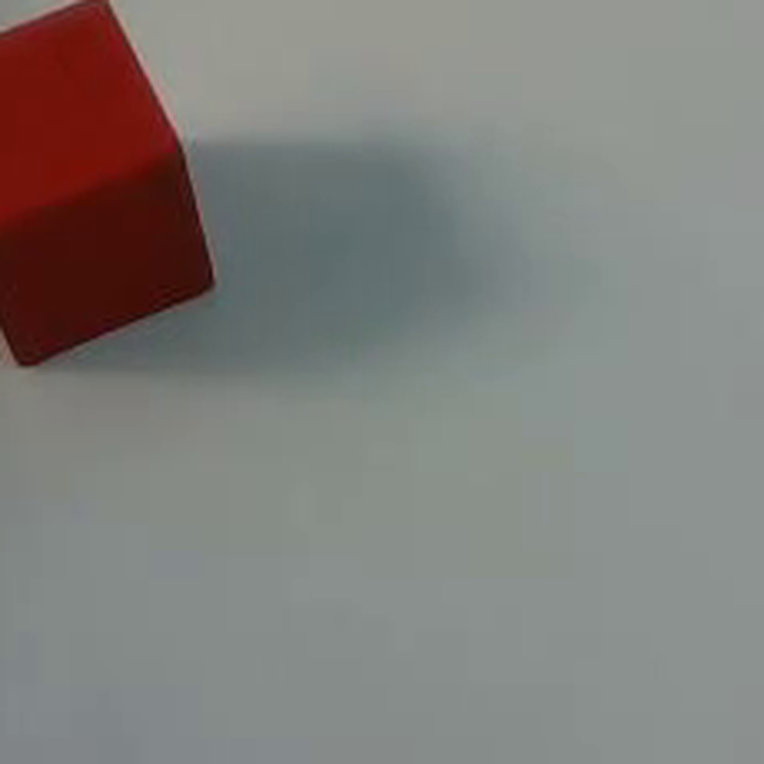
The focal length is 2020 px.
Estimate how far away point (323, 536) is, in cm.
42.7
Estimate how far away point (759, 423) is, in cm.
43.1
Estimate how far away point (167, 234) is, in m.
0.434
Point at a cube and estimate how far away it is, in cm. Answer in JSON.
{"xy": [54, 151], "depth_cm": 41.6}
